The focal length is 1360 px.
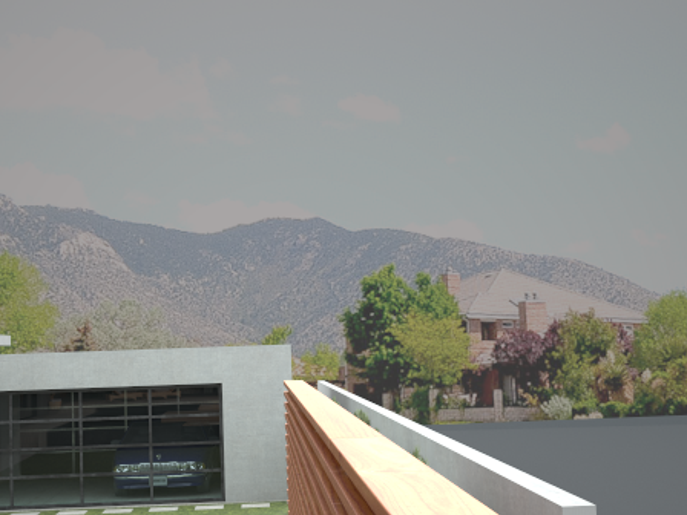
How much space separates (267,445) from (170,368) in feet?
7.29

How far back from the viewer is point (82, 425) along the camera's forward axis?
2444 centimetres

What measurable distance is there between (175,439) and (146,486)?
3.24ft

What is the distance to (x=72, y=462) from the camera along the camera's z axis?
24419 millimetres

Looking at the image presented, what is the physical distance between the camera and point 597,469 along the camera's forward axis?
33.5m

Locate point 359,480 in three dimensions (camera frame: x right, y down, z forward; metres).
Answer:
(0.03, 0.42, 2.56)

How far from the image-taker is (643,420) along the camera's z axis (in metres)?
52.7

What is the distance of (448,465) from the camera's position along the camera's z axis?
11.7 m

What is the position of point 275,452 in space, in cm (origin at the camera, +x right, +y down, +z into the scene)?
(-124, 352, 2451)

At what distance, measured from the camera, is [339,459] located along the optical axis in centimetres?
320

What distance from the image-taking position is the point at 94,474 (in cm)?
2440

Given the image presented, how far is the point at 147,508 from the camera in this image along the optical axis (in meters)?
24.1

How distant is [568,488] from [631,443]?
1247cm

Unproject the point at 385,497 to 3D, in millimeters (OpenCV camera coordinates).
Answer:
(67, 385, 2193)

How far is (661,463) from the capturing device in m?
34.6

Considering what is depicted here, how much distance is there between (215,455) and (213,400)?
987mm

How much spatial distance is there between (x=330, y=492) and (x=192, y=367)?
20.8 metres

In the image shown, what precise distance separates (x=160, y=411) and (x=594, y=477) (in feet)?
38.6
